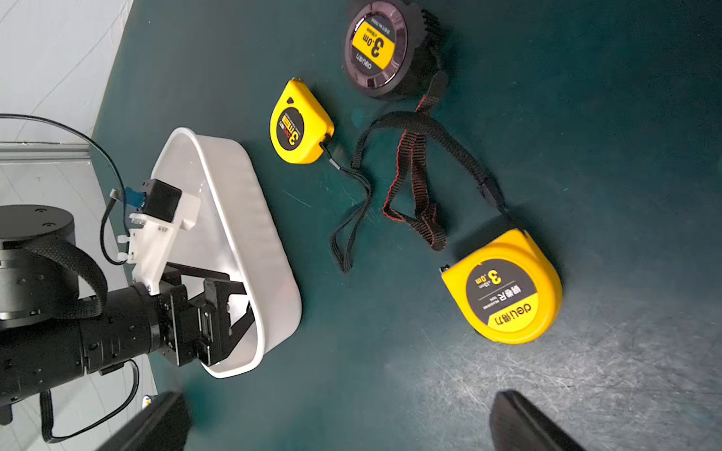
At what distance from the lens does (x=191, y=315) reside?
26.6 centimetres

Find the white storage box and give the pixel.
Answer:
(259,226)

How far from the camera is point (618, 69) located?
0.18 metres

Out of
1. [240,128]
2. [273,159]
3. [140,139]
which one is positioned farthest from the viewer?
[140,139]

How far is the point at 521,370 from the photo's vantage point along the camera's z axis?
22.2cm

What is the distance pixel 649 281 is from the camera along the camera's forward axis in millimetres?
181

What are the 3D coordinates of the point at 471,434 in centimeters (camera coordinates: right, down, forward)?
(8.0, 14.4, 24.8)

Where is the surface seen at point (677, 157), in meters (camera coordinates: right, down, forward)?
(0.148, -0.030, 0.169)

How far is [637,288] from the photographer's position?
18.4cm

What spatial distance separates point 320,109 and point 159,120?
0.37 meters

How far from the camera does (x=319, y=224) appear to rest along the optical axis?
0.32 meters

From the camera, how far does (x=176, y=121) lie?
0.46 metres

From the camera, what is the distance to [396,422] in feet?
0.94

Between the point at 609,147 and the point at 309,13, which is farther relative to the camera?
the point at 309,13

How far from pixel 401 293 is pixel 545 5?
195 mm

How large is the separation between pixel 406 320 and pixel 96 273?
241 mm

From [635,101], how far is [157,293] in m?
0.34

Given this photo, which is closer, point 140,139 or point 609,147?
point 609,147
